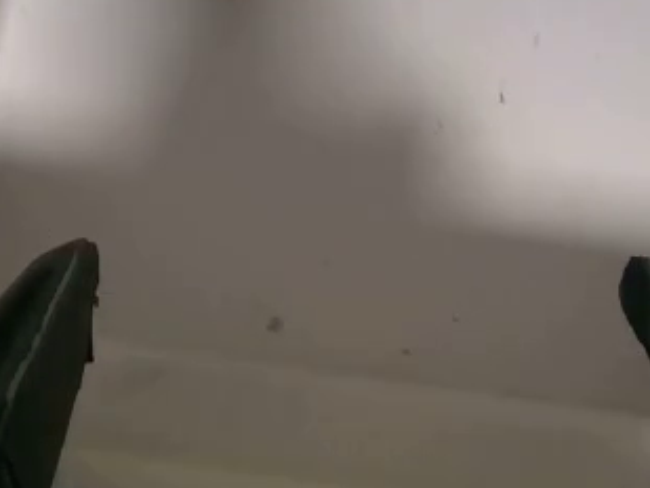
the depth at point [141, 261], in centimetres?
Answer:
27.0 cm
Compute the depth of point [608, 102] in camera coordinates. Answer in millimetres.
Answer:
290 mm
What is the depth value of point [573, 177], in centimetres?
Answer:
28.4 cm
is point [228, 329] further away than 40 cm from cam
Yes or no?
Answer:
no
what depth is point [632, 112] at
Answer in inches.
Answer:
11.4 in
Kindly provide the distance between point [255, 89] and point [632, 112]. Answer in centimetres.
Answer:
15.5 cm
